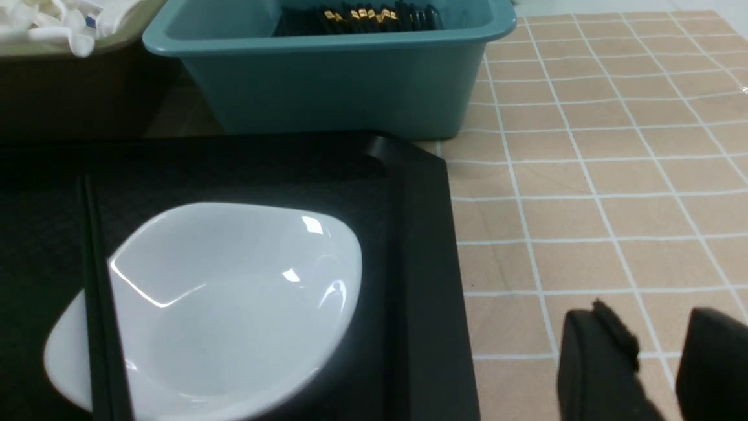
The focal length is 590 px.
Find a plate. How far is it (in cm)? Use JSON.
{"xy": [220, 291], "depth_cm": 29.3}
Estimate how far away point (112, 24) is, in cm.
38.8
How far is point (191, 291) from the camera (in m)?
0.292
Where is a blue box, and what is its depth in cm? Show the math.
Position in the image: (324, 91)
Endpoints: (146, 47), (484, 47)
Span in pixels = 484 - 146 = 338 px
True span ~ 19.6 cm
Distance from the camera = focal length * true span / span in pixels = 590 * 19.6 / 338 = 34.2 cm
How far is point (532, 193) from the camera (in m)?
0.364
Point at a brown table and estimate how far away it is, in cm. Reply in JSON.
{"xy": [646, 181], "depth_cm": 37.2}
